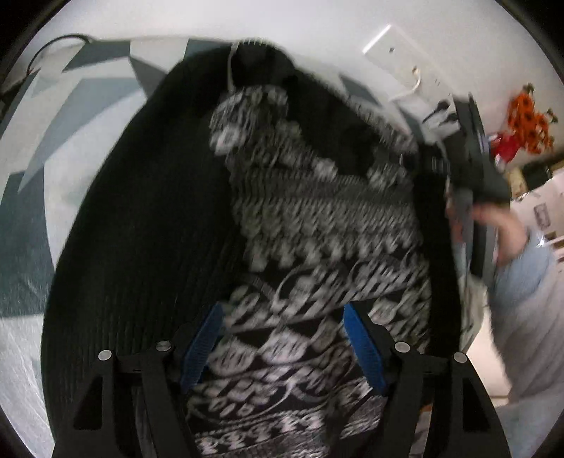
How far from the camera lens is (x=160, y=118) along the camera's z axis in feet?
0.479

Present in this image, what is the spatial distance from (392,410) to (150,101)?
254 mm

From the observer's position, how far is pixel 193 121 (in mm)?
162

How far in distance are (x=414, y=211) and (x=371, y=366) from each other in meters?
0.249

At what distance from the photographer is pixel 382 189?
23.8 centimetres

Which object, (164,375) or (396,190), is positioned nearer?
(164,375)

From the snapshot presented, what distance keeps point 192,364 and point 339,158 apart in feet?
0.753

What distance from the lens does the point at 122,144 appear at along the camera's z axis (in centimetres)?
12.9

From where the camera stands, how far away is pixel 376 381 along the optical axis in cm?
6.5

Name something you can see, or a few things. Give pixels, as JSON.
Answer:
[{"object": "black-and-white patterned band", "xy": [310, 218]}]

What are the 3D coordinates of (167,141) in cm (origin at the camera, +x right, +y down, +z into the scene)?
(-9.7, -8.7, 14.8)

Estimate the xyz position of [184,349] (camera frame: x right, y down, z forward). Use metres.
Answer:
(-0.038, 0.041, 0.071)

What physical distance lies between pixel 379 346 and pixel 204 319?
0.258 ft

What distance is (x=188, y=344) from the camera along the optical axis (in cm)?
7.4

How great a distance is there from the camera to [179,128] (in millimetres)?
155

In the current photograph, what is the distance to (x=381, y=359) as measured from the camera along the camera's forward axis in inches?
2.68
